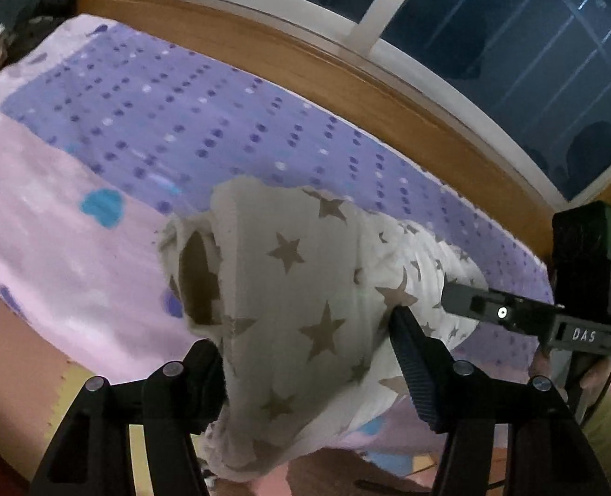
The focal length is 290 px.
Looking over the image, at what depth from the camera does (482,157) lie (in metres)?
0.42

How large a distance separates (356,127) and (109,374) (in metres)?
0.44

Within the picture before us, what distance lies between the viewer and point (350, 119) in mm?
415

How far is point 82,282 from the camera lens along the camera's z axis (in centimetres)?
16.7

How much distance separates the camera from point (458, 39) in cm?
35.0

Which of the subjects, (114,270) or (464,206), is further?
(464,206)

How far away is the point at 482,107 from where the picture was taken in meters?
0.43

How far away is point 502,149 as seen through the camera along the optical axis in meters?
0.46

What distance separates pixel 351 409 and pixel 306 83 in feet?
1.40

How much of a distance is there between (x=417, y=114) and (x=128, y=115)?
40.7cm

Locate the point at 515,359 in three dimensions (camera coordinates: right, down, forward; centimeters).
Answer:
(30.3, 16.7, 30.9)

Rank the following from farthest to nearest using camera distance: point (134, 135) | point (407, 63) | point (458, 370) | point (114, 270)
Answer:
point (407, 63) > point (134, 135) > point (114, 270) > point (458, 370)

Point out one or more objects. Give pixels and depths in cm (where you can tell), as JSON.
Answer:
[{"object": "star-print garment", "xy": [292, 296], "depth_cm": 10.0}, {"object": "window", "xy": [528, 41]}, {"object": "blanket", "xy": [171, 120], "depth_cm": 28.1}]

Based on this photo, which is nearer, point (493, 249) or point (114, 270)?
point (114, 270)

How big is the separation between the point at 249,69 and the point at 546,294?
74.5 centimetres

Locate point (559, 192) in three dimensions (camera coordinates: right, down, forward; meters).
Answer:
(0.616, -0.129, 0.480)

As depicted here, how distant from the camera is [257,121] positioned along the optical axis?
0.34 metres

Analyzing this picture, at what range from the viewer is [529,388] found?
6.3cm
